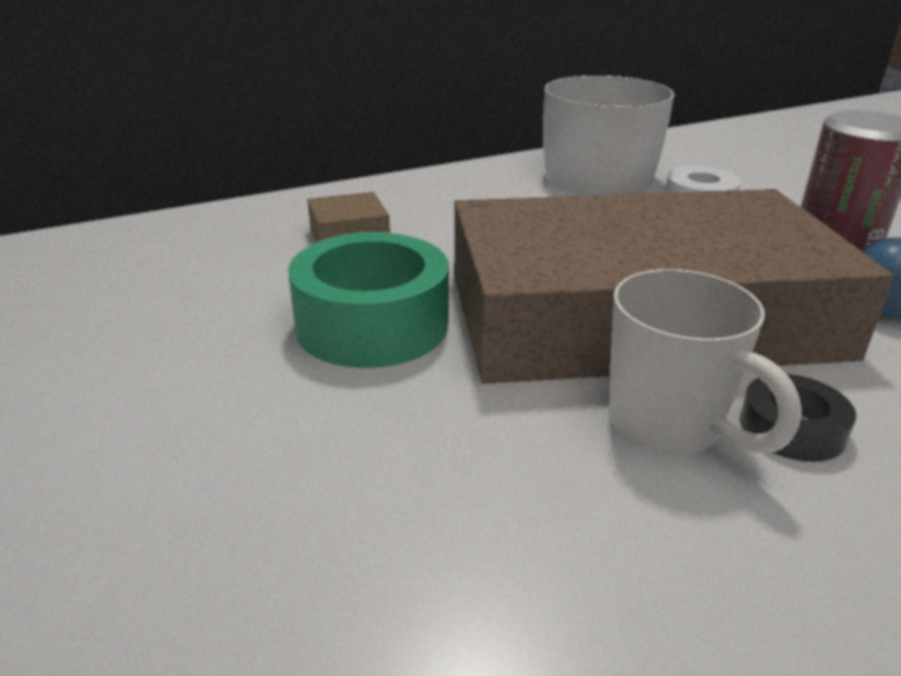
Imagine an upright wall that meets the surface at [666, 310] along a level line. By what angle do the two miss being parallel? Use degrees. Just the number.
4
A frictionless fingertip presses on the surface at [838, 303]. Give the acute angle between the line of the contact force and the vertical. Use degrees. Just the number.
90
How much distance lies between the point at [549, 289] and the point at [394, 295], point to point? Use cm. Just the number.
10
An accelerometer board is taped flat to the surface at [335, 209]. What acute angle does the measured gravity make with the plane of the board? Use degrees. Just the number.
90
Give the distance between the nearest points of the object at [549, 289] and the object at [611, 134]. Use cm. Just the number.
15
